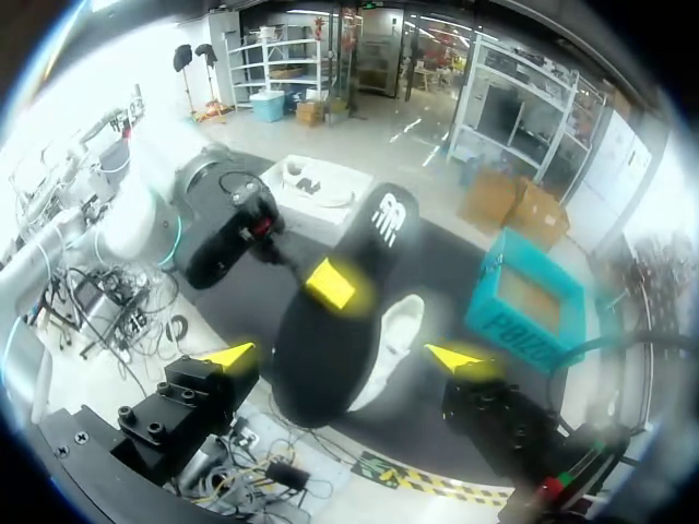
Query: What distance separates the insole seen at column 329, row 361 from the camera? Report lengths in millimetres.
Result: 178
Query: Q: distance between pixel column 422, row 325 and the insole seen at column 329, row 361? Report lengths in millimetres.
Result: 449
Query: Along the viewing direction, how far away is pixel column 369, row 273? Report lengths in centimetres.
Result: 20.3
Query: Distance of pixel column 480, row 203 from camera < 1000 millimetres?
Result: No
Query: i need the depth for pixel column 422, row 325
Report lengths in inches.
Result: 22.1
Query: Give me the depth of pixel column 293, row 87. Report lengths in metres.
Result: 2.963
